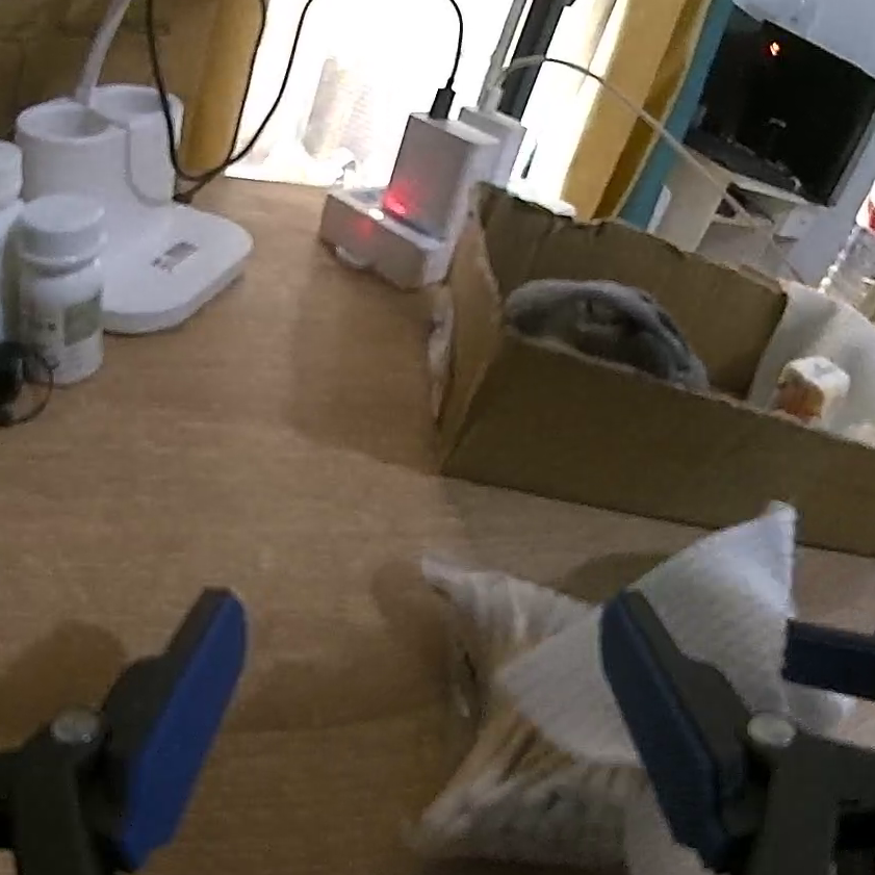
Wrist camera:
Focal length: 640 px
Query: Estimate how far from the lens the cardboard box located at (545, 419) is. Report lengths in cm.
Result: 20.0cm
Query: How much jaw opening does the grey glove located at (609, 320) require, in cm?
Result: 2.3cm
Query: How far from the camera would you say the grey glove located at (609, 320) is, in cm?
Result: 18.3cm
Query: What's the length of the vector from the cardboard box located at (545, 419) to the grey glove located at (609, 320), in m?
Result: 0.038m
